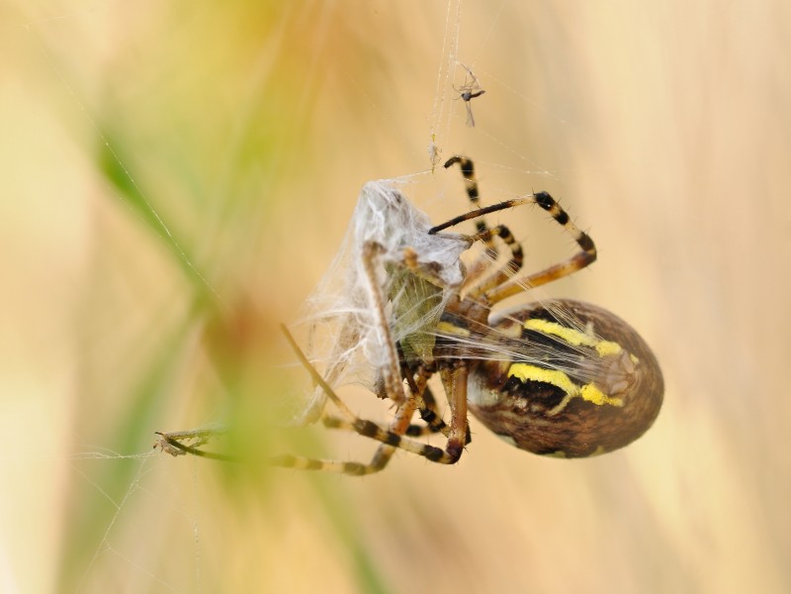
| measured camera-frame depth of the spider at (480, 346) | 7.0 cm |
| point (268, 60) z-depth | 6.3 cm |
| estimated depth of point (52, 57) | 6.2 cm |
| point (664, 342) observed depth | 9.0 cm |
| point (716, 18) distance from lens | 8.4 cm |
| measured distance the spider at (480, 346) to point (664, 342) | 2.5 cm |
